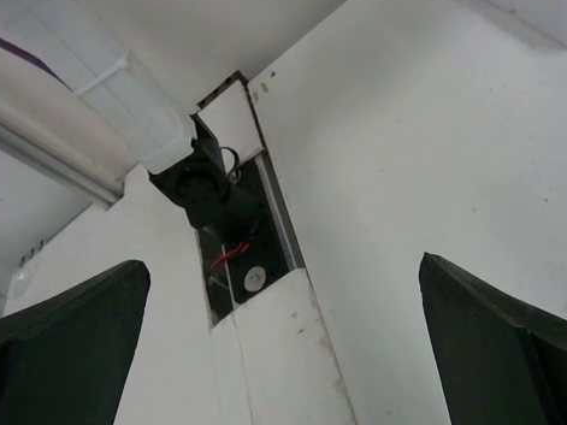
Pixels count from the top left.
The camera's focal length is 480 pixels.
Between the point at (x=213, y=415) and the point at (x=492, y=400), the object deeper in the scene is the point at (x=213, y=415).
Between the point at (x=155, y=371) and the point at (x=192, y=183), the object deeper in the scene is the point at (x=155, y=371).
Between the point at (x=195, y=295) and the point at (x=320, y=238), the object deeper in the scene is the point at (x=195, y=295).
